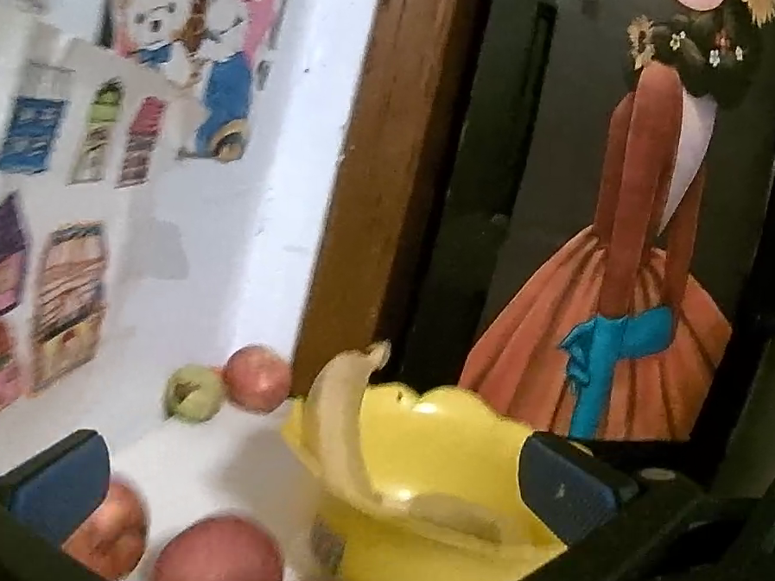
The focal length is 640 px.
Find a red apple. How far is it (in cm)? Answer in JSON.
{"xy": [216, 564], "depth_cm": 29.1}
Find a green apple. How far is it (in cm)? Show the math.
Position in the image: (194, 393)
Edge pixels: (165, 391), (225, 398)
Size in the image = √((225 − 165)² + (398 − 391)²) = 60 px
True size ≈ 5.5 cm
Depth = focal length × true size ÷ size in the image = 640 × 5.5 ÷ 60 = 58.7 cm
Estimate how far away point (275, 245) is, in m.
0.680
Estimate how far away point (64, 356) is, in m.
0.385
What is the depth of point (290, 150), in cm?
66.3
